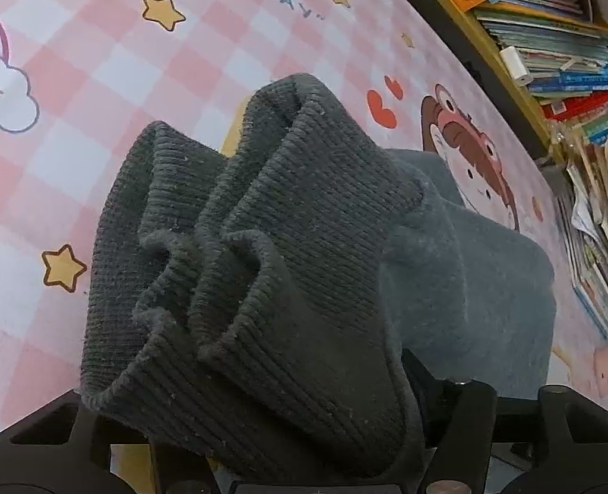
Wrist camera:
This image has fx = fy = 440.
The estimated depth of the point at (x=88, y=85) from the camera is 0.155 m.
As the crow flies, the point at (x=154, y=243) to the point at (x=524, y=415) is 0.085 m.
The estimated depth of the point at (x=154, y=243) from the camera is 0.079 m.
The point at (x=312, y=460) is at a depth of 0.081 m.
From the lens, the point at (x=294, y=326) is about 0.077 m away.
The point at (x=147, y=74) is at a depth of 0.177 m.
